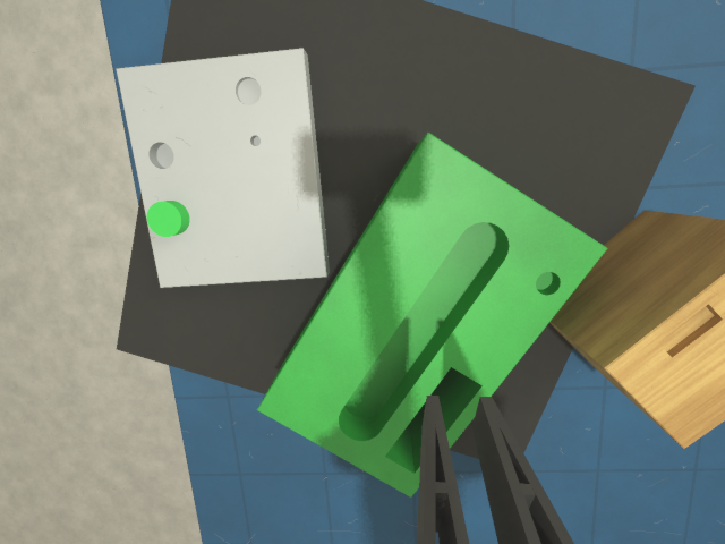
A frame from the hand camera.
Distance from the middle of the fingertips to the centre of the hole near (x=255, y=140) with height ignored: 130 millimetres
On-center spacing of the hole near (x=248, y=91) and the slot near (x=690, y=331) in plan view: 210 millimetres
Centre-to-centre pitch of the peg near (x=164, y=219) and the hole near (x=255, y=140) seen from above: 63 millimetres
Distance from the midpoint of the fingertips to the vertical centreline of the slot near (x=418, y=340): 8 millimetres
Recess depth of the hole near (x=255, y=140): 5 millimetres
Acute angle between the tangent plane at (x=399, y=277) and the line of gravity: 90°
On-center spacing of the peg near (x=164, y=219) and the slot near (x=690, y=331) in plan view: 235 millimetres
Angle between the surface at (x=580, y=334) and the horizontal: 90°
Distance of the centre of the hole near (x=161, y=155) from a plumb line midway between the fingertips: 166 millimetres
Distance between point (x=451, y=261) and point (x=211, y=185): 133 millimetres
